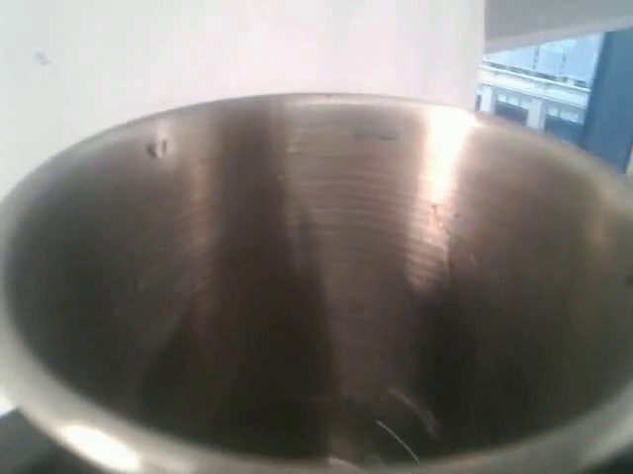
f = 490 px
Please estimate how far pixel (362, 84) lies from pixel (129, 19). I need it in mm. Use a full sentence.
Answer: A straight line from pixel (362, 84) to pixel (129, 19) would be 302mm long.
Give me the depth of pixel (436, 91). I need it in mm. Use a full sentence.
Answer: Relative to the camera, pixel (436, 91) sits at a depth of 722mm.
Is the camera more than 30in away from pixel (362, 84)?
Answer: no
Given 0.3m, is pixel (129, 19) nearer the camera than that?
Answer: no
